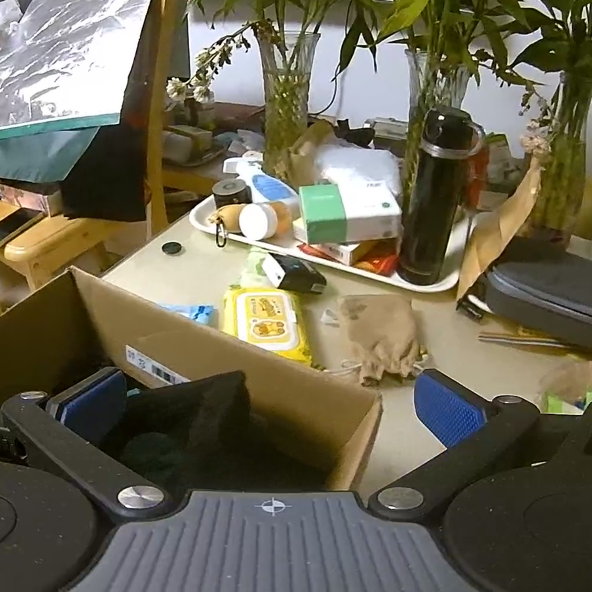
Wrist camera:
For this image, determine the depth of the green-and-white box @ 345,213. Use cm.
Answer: About 58.7 cm.
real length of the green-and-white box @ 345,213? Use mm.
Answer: About 135 mm.
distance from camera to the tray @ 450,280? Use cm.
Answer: About 58.5 cm.
